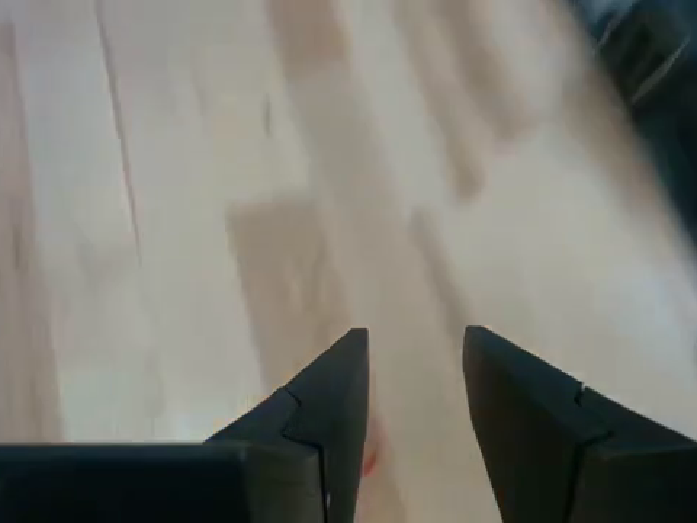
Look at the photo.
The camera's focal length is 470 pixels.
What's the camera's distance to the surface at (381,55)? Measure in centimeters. 28.0cm.
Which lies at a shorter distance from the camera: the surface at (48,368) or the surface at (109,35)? The surface at (48,368).
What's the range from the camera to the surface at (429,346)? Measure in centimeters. 22.8cm.
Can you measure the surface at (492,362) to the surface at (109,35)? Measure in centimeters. 29.0cm.
